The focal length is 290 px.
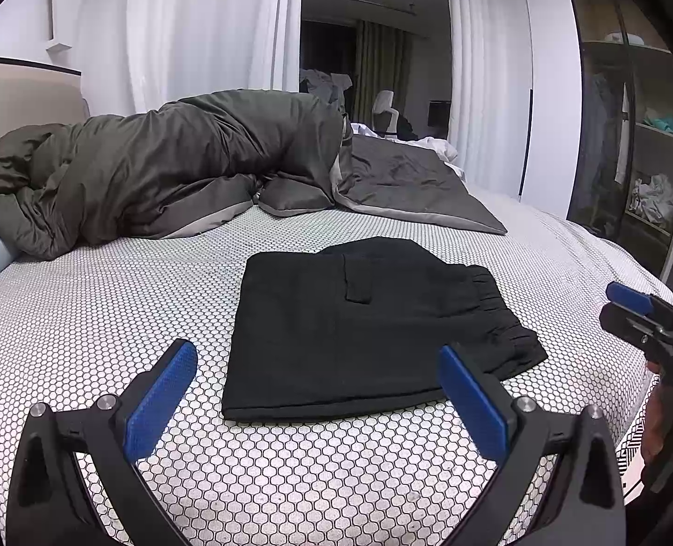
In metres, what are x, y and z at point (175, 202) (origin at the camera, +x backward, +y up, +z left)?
(-0.610, 0.170, 0.390)

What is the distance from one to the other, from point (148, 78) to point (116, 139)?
1.41m

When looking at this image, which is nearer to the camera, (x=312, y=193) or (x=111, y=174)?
(x=111, y=174)

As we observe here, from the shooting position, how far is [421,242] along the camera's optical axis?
0.63 meters

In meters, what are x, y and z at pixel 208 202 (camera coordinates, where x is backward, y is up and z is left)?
(-0.668, 0.180, 0.324)

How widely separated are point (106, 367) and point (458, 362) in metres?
0.33

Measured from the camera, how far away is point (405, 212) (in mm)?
755

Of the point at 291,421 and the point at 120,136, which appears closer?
the point at 291,421

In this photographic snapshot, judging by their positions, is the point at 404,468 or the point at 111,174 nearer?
the point at 404,468

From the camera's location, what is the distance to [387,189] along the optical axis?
0.88 m

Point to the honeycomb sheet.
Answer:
(92, 311)

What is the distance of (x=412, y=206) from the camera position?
0.79 meters

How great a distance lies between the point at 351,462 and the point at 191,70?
219.4 cm

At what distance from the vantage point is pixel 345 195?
0.82m

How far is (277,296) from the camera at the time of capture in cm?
33.6

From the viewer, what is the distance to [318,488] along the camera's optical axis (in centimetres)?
16.4

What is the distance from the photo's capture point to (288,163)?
2.656ft

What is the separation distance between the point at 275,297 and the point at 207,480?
8.65 inches
